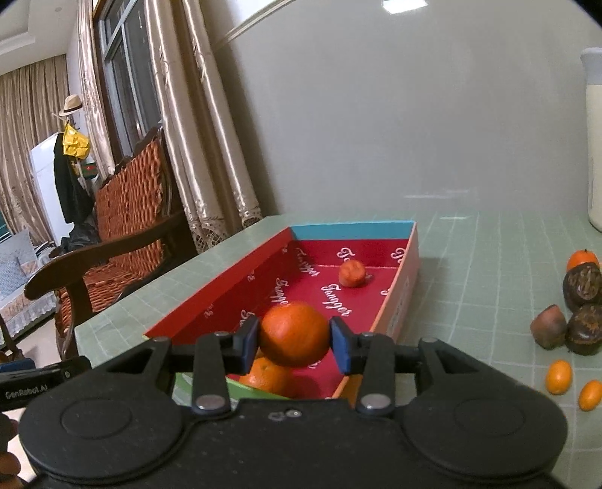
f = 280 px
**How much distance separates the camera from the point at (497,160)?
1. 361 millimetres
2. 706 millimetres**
1

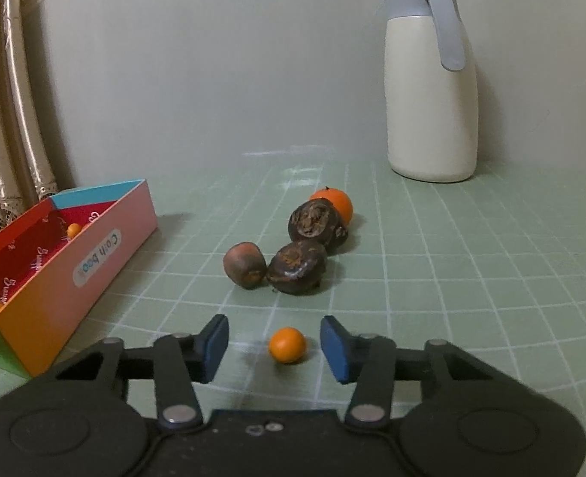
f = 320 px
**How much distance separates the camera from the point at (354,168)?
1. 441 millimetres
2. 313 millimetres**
1

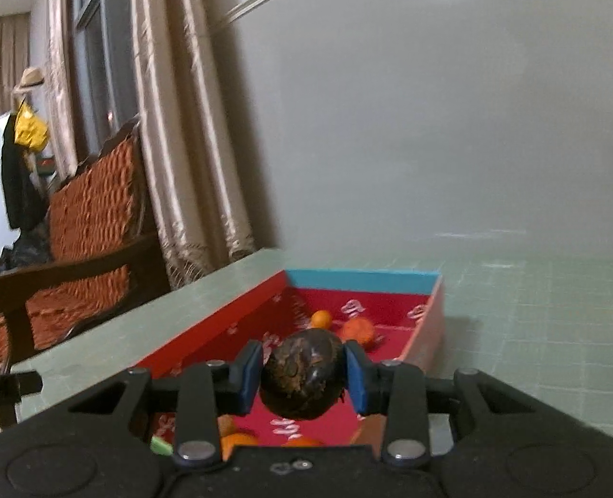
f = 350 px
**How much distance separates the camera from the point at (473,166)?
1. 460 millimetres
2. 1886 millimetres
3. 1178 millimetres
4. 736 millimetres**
1

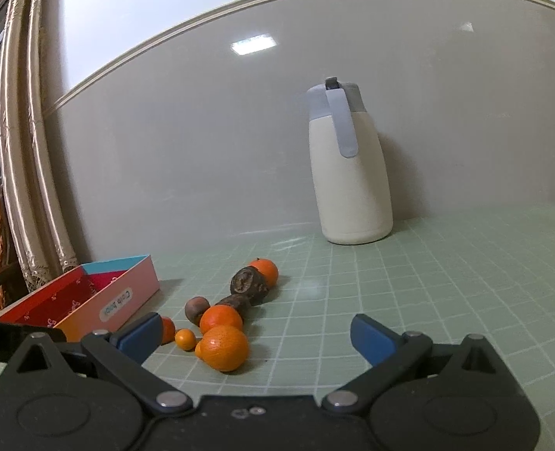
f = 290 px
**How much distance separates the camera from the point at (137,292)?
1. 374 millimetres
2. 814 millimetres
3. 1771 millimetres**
1

